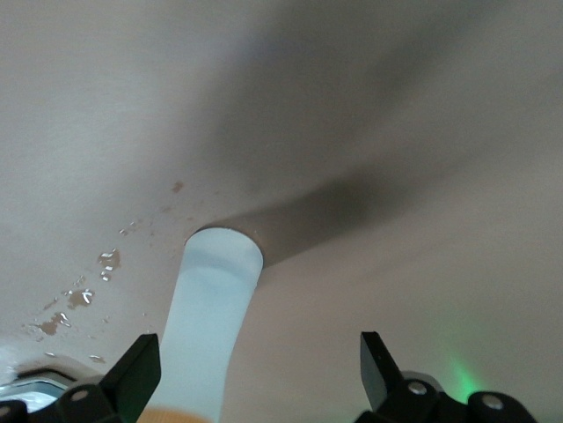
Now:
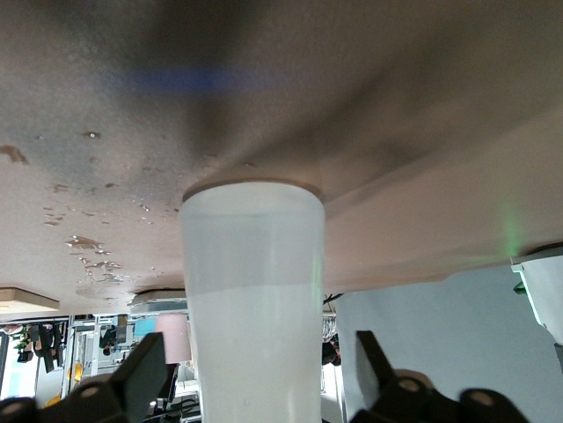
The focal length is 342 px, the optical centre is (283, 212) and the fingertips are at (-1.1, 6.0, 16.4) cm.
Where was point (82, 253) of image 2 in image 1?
[92, 271]
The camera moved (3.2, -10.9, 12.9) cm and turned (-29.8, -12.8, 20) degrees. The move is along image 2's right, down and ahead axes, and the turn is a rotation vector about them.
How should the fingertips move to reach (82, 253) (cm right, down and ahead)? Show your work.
In image 1: (92, 271)
Lens distortion: small
With the camera's turn undone = (92, 271) rotated by (29.8, 12.8, -20) degrees = (180, 139)
Shift in y = 139 - 253 = -114 px
Pixels from centre = 139 - 212 = -73 px
Depth = (focal length * move down - pixels from centre * move ahead) / shift = (342 * (-10.9) - (-73) * 12.9) / (-114) = (-3727.8 - (-941.7)) / (-114) = -2786.1 / (-114) = 24.4 cm
Right of the camera ≈ -14.5 cm
Down from the camera ≈ 2.9 cm
Offset = (right, down, depth) - fingertips = (-14.5, 2.9, 24.4) - (-1.1, 6.0, 16.4) = (-13.4, -3.1, 8.0) cm
Would the fingertips close on that exact spot? no
